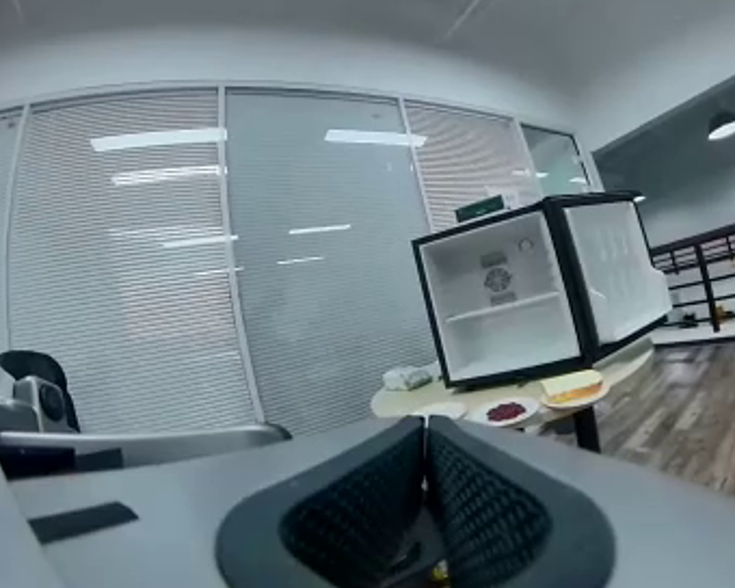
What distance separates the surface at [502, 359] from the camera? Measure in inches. Depth: 38.3 inches.
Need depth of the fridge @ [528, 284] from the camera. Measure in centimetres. Maybe 100.8 centimetres.
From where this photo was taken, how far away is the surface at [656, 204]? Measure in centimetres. About 272.4 centimetres.
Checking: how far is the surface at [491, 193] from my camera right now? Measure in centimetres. Roughly 212.1 centimetres.
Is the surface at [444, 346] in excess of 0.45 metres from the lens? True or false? true
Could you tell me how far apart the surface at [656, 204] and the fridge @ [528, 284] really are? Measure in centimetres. approx 334.4 centimetres
